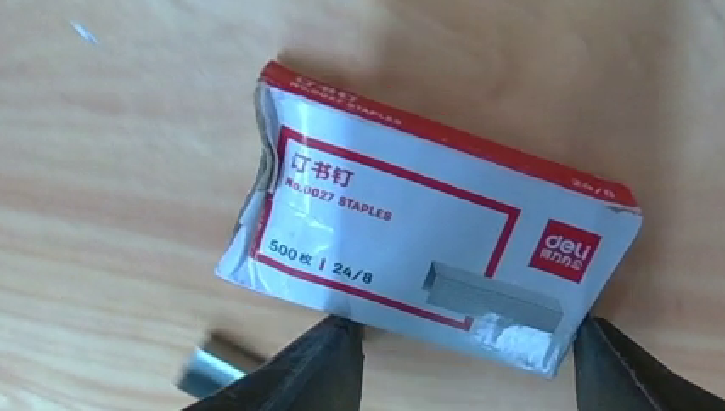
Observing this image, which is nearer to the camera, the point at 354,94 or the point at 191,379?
the point at 354,94

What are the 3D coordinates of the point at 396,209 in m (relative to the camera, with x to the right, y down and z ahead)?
(0.006, 0.001, 0.128)

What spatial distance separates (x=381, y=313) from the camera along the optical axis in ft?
0.452

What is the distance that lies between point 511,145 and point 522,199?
1.2 centimetres

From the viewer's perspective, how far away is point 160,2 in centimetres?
13.0

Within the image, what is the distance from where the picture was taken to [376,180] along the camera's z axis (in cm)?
12.6

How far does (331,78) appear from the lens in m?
0.130

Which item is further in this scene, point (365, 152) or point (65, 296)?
point (65, 296)

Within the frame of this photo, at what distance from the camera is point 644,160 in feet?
0.415

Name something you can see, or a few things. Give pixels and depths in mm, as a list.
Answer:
- staple box (433, 219): 127 mm

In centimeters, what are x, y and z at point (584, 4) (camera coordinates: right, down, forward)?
(3.7, -3.3, 11.7)

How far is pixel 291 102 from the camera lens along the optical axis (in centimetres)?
12.3

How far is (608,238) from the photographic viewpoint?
0.124 m

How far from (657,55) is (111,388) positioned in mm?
134

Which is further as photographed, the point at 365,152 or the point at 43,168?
the point at 43,168

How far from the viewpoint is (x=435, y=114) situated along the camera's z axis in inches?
5.10

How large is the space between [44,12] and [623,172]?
104 mm

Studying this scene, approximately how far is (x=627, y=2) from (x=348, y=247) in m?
0.063
